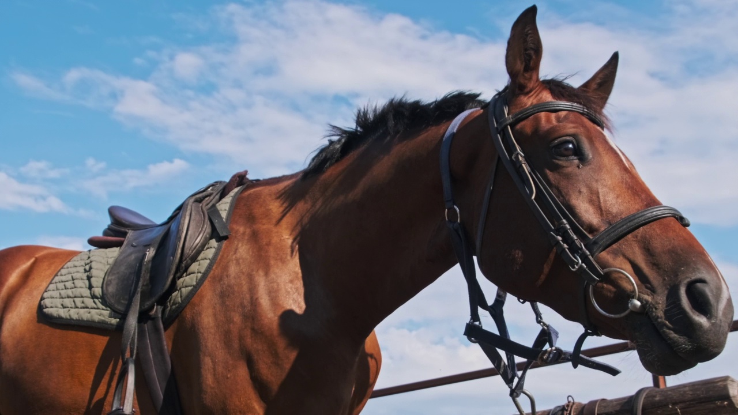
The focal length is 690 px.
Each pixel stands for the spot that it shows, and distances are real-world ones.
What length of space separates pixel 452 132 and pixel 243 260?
47.5 inches

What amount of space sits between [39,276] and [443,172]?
241 cm

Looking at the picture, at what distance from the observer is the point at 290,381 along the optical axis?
123 inches

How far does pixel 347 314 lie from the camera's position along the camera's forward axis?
330 cm

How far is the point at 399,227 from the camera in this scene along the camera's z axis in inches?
131

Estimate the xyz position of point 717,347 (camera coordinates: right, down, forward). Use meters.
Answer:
(1.24, 0.50, 2.45)

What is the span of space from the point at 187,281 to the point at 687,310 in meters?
2.22

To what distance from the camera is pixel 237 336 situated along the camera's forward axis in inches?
125

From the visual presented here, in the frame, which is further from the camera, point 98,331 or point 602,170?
point 98,331

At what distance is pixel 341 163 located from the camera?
373cm

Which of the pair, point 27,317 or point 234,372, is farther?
point 27,317

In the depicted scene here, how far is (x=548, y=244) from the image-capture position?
281cm

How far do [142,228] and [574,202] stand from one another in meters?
2.49

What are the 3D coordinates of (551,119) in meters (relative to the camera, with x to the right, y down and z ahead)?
(0.80, -0.39, 3.01)

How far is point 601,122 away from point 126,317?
93.9 inches

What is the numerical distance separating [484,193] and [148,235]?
1.88 m

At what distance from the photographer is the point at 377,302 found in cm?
332

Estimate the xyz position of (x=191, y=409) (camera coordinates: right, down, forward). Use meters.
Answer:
(-0.82, 0.93, 3.17)

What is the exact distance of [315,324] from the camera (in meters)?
3.24

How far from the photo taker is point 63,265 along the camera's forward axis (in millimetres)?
3924

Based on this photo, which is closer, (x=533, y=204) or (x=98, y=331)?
(x=533, y=204)
